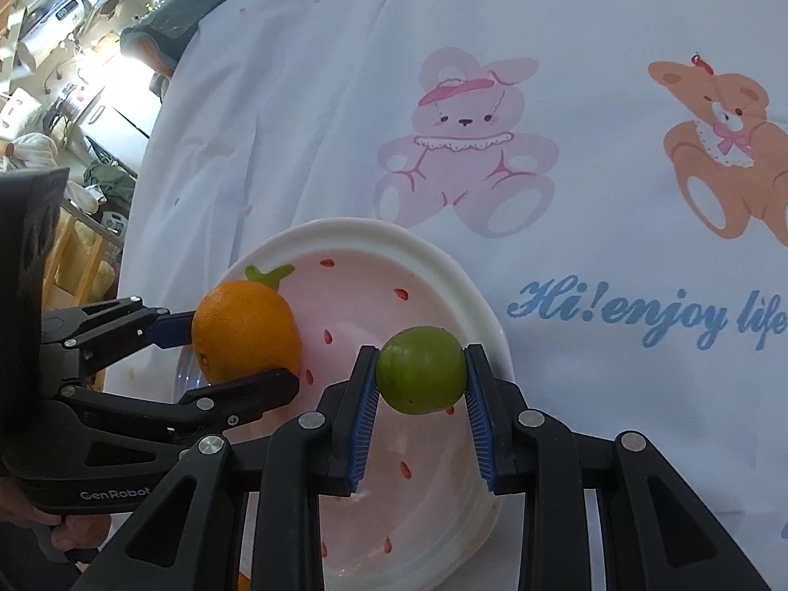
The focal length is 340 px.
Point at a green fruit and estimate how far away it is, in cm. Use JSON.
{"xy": [421, 364], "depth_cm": 10.0}
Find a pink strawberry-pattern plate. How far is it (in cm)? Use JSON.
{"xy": [356, 281], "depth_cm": 17.6}
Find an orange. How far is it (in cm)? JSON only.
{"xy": [245, 331], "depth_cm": 13.0}
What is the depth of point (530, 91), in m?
0.185
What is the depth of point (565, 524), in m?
0.042
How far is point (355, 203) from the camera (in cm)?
20.4
